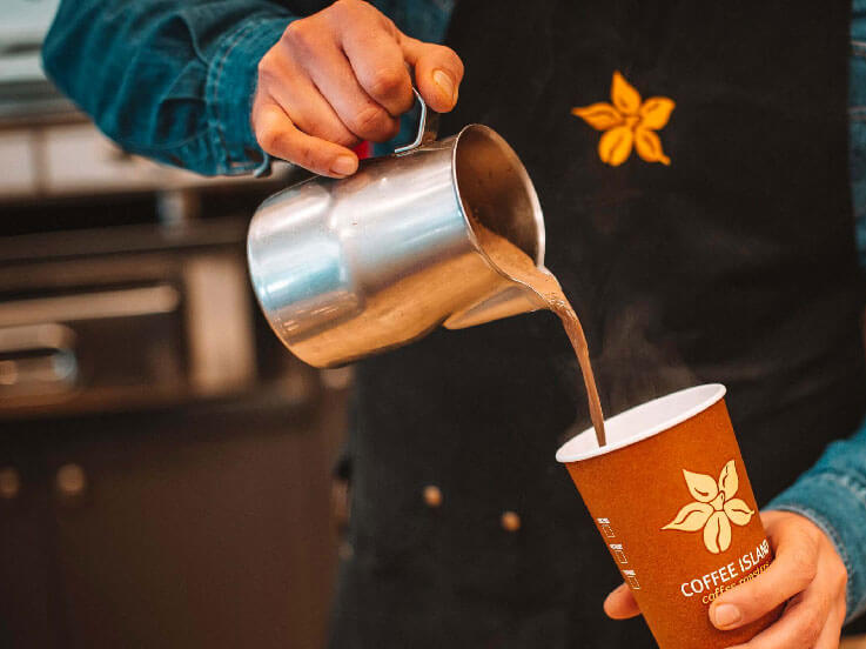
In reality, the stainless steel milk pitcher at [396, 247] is 88 millimeters wide.
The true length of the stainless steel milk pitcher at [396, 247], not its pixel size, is 145 millimeters.
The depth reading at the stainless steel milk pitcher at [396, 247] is 762 millimeters.
